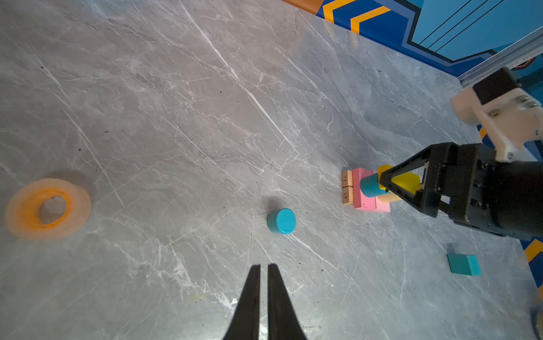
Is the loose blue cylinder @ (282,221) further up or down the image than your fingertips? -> Up.
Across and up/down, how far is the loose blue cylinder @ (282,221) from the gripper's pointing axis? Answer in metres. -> Right: 0.024 metres, then down: 0.072 metres.
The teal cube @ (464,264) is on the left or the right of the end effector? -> Right.
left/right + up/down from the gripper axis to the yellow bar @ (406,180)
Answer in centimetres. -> Right: 18.3 centimetres, then down: 3.5 centimetres.
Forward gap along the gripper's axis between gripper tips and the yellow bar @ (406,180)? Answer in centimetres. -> Roughly 14.5 centimetres.
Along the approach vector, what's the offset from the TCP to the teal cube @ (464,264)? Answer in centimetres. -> Roughly 16.2 centimetres.
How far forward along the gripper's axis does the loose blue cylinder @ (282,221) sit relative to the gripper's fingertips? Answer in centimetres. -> Roughly 11.8 centimetres.
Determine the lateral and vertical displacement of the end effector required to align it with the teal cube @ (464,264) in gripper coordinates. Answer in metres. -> Right: 0.355 metres, then down: 0.207 metres.
